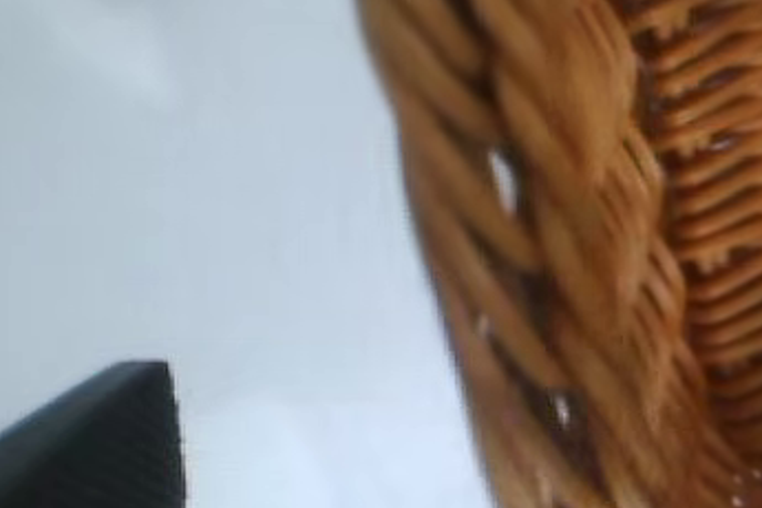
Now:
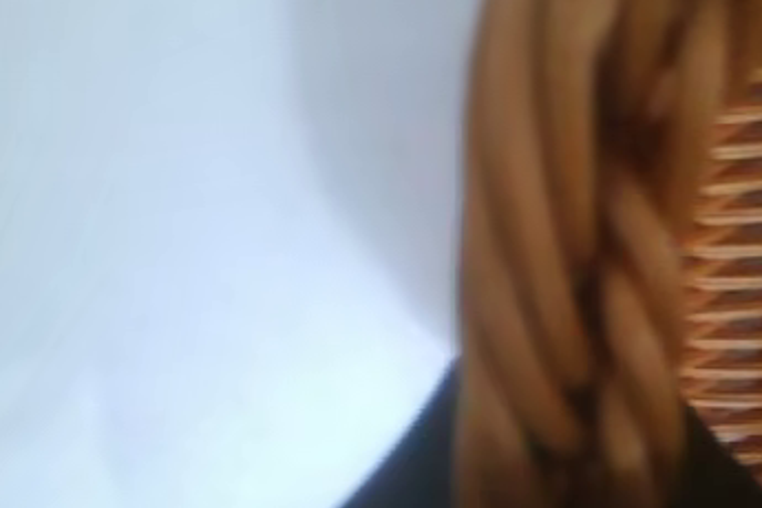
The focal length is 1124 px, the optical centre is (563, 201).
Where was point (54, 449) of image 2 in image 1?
[274, 341]
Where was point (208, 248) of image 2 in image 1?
hidden
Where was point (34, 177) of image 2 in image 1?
[260, 44]
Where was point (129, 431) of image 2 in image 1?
[348, 322]
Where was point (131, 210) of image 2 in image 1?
[354, 79]
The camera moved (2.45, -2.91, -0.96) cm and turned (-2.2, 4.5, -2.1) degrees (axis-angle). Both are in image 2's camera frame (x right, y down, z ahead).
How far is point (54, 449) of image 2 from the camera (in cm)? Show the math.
In image 1: (274, 341)
Lens distortion: small
With the camera's turn undone = (274, 341) rotated by (2.2, -4.5, 2.1) degrees = (175, 288)
Shift in y = 288 - 449 = -161 px
Pixels from centre = 288 - 201 = 87 px
Depth = (focal length · move down - pixels from centre · move ahead) / shift = (1124 · (-2.91) - 87 · (-0.96)) / (-161) = (-3270.84 - (-83.52)) / (-161) = -3187.32 / (-161) = 19.8 cm
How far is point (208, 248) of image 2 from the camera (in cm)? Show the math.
In image 1: hidden, so can't triangulate
Depth ≈ 19.0 cm
